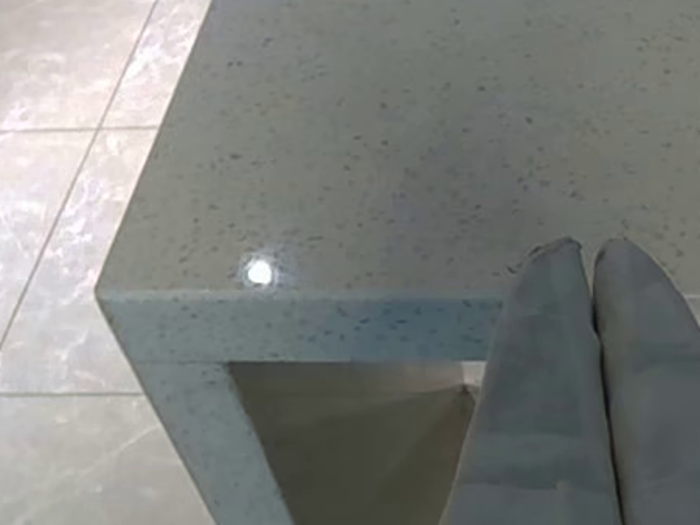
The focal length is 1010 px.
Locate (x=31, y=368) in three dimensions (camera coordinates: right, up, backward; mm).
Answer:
(-452, -157, -1527)

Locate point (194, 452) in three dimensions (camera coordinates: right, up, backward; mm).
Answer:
(-68, -86, -461)

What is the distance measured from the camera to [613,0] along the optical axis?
1.597ft

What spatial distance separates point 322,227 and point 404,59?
114mm

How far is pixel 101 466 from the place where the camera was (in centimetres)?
138.2

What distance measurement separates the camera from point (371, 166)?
1.388 ft

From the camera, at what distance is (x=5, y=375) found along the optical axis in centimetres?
152.5

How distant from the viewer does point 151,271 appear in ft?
1.297

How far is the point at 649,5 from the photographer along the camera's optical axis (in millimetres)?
481

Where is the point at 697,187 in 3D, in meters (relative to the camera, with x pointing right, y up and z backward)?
(0.139, 0.030, -0.390)

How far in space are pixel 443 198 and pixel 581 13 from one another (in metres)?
0.144

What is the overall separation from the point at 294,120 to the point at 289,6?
91mm

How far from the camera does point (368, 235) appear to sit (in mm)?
395

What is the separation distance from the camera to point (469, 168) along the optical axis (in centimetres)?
41.5

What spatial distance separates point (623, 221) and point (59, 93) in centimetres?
178.6

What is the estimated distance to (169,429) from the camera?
45.1 cm
